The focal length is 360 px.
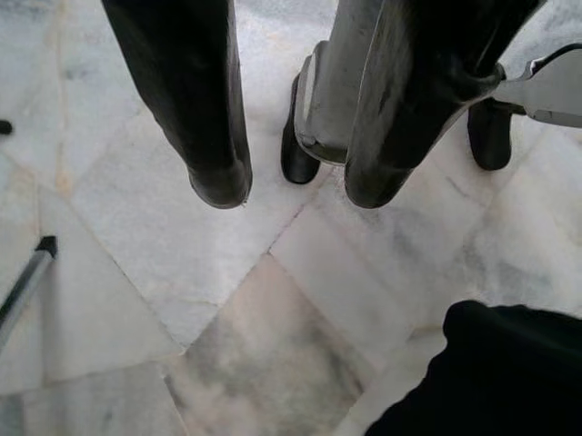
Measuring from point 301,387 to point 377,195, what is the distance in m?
0.641

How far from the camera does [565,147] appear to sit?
665mm

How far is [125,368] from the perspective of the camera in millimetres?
628

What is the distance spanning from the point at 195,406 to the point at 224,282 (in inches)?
9.06

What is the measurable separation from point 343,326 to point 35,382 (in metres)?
0.541

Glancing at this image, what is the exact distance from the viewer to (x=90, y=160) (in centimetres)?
60.6

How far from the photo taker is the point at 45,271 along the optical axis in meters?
0.608

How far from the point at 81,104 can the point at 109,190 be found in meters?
0.148

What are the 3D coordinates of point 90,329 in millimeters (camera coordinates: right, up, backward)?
(-345, -183, -620)

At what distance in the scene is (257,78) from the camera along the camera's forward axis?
0.610 m

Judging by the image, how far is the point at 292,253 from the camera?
63.9 cm

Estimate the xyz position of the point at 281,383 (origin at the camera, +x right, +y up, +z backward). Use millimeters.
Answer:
(-17, -291, -655)

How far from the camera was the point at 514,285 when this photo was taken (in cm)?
67.7

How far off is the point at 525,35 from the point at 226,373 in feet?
2.645

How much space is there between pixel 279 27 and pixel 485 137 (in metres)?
0.402

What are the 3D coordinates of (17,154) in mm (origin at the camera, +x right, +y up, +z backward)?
(-453, 114, -596)

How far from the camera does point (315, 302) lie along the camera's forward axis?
25.54 inches

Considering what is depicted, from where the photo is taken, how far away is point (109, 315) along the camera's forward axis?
2.039 feet
